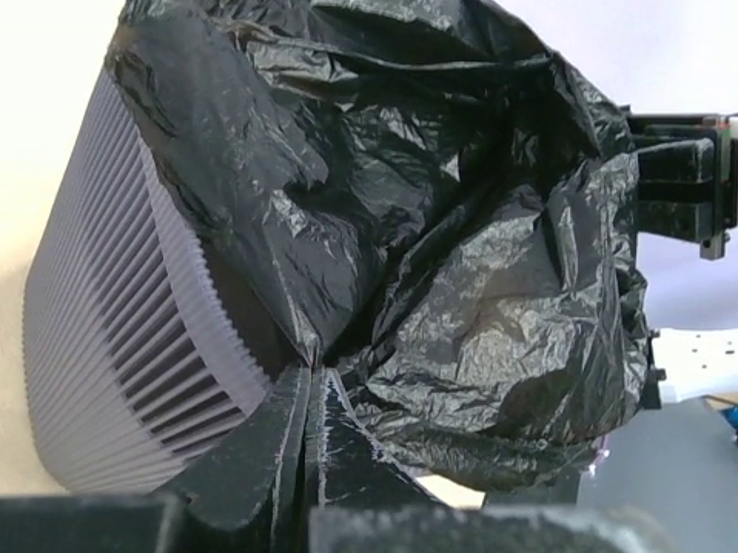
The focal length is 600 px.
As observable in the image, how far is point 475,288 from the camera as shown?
211 millimetres

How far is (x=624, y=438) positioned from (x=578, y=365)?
2.285ft

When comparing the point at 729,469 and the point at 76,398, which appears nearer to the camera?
the point at 76,398

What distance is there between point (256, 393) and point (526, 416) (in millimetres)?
91

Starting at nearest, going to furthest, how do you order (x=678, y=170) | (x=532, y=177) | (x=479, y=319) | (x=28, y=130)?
(x=479, y=319), (x=532, y=177), (x=678, y=170), (x=28, y=130)

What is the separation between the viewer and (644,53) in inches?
28.82

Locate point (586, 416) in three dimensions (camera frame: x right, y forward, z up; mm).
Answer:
(78, 217, -50)

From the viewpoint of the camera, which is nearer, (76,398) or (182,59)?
(182,59)

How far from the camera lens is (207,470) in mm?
81

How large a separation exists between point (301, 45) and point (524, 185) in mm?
108

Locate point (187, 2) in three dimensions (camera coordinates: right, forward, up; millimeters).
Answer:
(-56, 182, 85)

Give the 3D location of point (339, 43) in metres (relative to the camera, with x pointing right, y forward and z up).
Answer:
(-0.012, 0.249, 0.097)

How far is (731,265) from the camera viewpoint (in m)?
0.87

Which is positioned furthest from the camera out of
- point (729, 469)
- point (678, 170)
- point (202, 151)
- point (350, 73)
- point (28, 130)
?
point (729, 469)

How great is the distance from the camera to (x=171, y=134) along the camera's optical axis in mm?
167

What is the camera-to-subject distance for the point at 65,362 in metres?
0.29

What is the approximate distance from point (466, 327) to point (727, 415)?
105.4cm

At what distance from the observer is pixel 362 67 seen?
0.25 meters

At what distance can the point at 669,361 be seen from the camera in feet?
1.99

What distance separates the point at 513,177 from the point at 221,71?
0.14 metres

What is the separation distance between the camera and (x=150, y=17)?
0.17 meters

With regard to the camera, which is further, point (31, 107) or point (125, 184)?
point (31, 107)

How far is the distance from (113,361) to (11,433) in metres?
0.20
